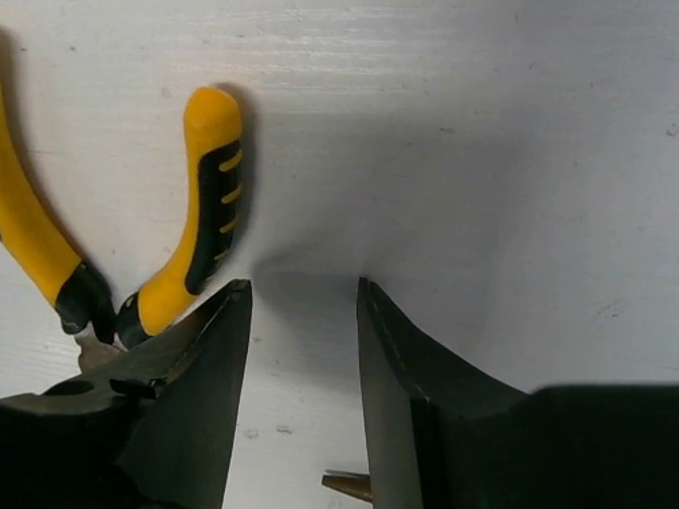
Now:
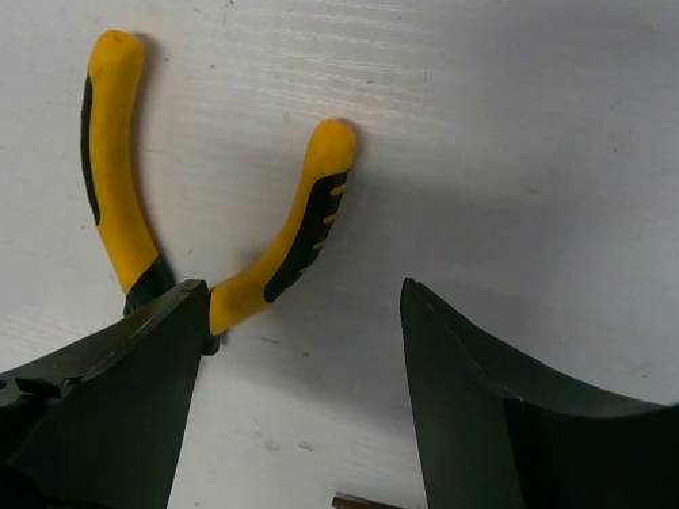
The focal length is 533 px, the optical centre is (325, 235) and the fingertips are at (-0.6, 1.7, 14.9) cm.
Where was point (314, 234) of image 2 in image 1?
[217, 217]
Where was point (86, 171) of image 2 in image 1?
out of view
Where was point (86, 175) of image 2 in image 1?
out of view
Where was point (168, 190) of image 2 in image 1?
[71, 191]
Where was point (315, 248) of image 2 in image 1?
[223, 231]
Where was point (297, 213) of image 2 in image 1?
[193, 196]
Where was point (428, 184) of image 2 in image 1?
[334, 140]
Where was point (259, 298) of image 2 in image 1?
[184, 292]
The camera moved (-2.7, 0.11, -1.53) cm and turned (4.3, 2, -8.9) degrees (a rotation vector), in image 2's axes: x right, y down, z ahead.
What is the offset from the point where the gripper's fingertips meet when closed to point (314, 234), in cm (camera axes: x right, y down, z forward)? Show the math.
In image 1: (217, 217)
Lens distortion: small
Corrected for the turn = (217, 217) rotated by (-4.3, -2, 8.9) degrees = (199, 239)
Shift in x = 199 - 314 = -115 px
Pixels from centre = 199 - 325 = -126 px
Depth = (focal length * move right - pixels from centre * move ahead) / shift = (533 * (-2.7) - (-126) * (-1.53)) / (-115) = (-1439.1 - 192.78) / (-115) = -1631.88 / (-115) = 14.2 cm
Right of the camera = (x - centre x) * depth / focal length = (314 - 325) * 14.2 / 533 = -0.3 cm
Down from the camera = (y - centre y) * depth / focal length = (234 - 235) * 14.2 / 533 = 0.0 cm
Offset = (right, down, depth) - fingertips = (-0.3, 0.0, 14.2) - (-0.6, 1.7, 14.9) = (0.3, -1.7, -0.7) cm
Between the fingers? maybe
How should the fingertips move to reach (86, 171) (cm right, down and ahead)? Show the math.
In image 1: out of view, so can't triangulate
Depth by eye ~ 15.3 cm
Right of the camera = (x - centre x) * depth / focal length = (86 - 325) * 15.3 / 533 = -6.9 cm
Down from the camera = (y - centre y) * depth / focal length = (171 - 235) * 15.3 / 533 = -1.8 cm
Offset = (right, down, depth) - fingertips = (-6.9, -1.8, 15.3) - (-0.6, 1.7, 14.9) = (-6.3, -3.5, 0.4) cm
Between the fingers? no
